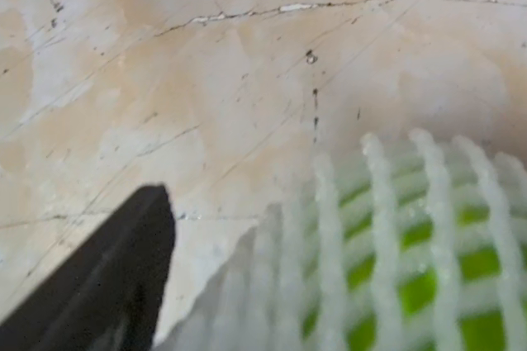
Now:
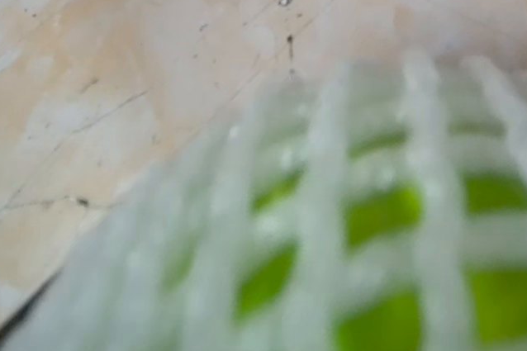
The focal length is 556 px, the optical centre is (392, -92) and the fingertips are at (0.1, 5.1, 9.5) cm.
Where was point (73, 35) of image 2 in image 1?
[135, 74]
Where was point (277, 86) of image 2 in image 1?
[305, 130]
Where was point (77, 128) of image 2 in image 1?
[141, 152]
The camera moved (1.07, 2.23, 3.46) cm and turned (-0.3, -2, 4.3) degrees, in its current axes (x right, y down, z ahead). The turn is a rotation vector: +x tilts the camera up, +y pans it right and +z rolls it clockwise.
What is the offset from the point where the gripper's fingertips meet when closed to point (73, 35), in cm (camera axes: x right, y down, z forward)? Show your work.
Match in image 1: (135, 74)
Lens distortion: small
With the camera's turn undone = (135, 74) rotated by (0.3, 2, -4.3) degrees = (171, 86)
Shift in x = 171 - 73 = 98 px
Pixels from centre = 171 - 392 = -221 px
Depth = (focal length × move right - pixels from centre × move ahead) / shift = (556 × 1.07 - (-221) × 3.46) / 98 = (594.92 - (-764.66)) / 98 = 1359.58 / 98 = 13.9 cm
Right of the camera ≈ -8.0 cm
Down from the camera ≈ 3.0 cm
From the fingertips = (right, down, depth) - fingertips = (-8.0, 3.0, 13.9) - (0.1, 5.1, 9.5) = (-8.1, -2.1, 4.4) cm
Between the fingers? no
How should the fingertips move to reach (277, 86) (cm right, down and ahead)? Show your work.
Match in image 1: (305, 130)
Lens distortion: small
With the camera's turn undone = (305, 130) rotated by (0.3, 2, -4.3) degrees = (342, 131)
Shift in x = 342 - 277 = 65 px
Pixels from centre = 342 - 392 = -50 px
Depth = (focal length × move right - pixels from centre × move ahead) / shift = (556 × 1.07 - (-50) × 3.46) / 65 = (594.92 - (-173)) / 65 = 767.92 / 65 = 11.8 cm
Right of the camera ≈ -2.4 cm
Down from the camera ≈ 3.5 cm
From the fingertips = (right, down, depth) - fingertips = (-2.4, 3.5, 11.8) - (0.1, 5.1, 9.5) = (-2.5, -1.6, 2.3) cm
Between the fingers? no
